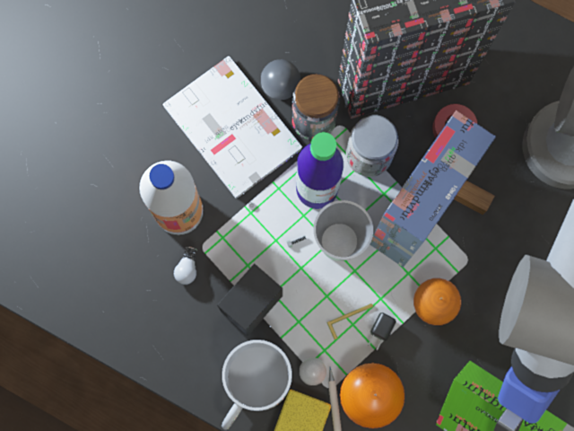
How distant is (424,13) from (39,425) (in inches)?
46.59

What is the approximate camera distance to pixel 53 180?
141.7 cm

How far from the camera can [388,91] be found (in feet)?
4.458

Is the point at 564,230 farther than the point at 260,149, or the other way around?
the point at 260,149

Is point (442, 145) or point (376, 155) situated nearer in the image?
point (442, 145)

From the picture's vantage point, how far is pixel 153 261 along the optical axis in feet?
4.577

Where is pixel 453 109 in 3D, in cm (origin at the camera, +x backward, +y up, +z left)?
(-142.1, 15.1, -23.6)

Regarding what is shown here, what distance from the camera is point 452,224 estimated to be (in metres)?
1.408

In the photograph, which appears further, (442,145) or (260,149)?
(260,149)

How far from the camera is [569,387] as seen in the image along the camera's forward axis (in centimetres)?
136.4

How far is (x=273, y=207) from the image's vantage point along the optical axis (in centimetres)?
141.0

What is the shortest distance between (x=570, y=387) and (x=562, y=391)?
0.013 meters

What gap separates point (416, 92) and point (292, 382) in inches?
17.30

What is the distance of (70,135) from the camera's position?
1431 millimetres

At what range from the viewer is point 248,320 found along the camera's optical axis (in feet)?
4.226

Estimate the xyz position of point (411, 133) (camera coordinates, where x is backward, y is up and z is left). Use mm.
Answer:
(-1434, 118, -178)

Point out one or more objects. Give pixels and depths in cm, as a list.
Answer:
- ball (312, 371): 132.9 cm
- charger (382, 327): 135.6 cm

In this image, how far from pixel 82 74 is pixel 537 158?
659 millimetres
